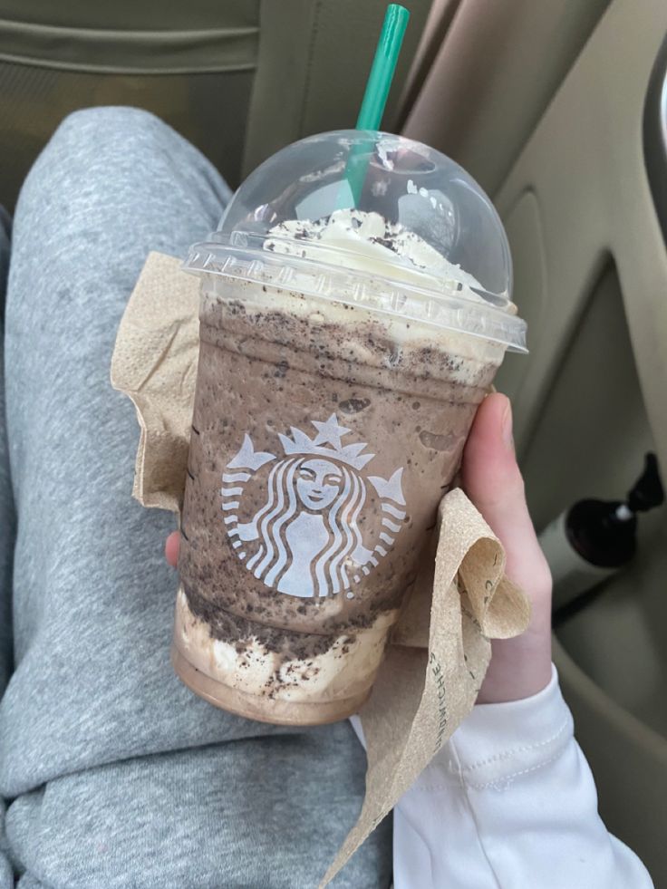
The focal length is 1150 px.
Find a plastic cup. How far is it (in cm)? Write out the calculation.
Position in the image: (331, 416)
Edges: (263, 719), (390, 135)
Size in the image = √((390 - 263)² + (719 - 135)²) = 598 px
Actual size ≈ 17.4 cm
Distance from the camera = focal length · actual size / size in the image = 1150 · 17.4 / 598 = 33.5 cm
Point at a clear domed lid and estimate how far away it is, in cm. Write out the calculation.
Position in the image: (372, 233)
Edges: (231, 200), (511, 268)
Size in the image = √((511 - 231)² + (268 - 200)²) = 288 px
Actual size ≈ 8.5 cm
Distance from the camera = focal length · actual size / size in the image = 1150 · 8.5 / 288 = 33.9 cm
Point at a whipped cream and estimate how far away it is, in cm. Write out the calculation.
Position in the image: (372, 251)
Edges: (275, 226), (481, 285)
Size in the image = √((481 - 275)² + (285 - 226)²) = 214 px
Actual size ≈ 6.1 cm
Distance from the camera = focal length · actual size / size in the image = 1150 · 6.1 / 214 = 32.8 cm
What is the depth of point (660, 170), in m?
0.426
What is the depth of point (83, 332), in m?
0.455
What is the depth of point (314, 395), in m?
0.317
